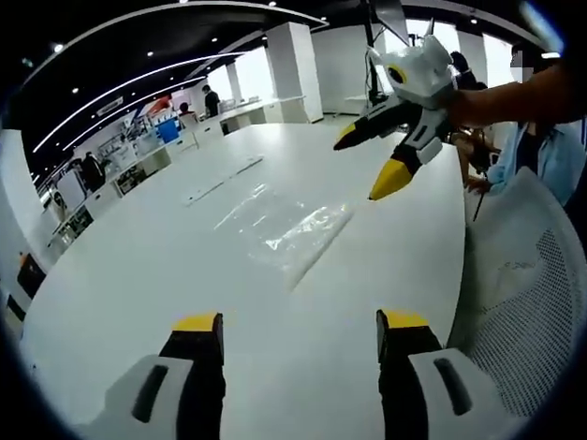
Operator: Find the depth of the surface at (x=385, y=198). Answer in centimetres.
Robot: Roughly 35.5 centimetres.
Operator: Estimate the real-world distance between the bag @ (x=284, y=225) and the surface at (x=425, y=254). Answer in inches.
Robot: Roughly 9.3 inches.
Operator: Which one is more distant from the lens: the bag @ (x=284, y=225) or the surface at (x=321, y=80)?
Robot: The surface at (x=321, y=80).
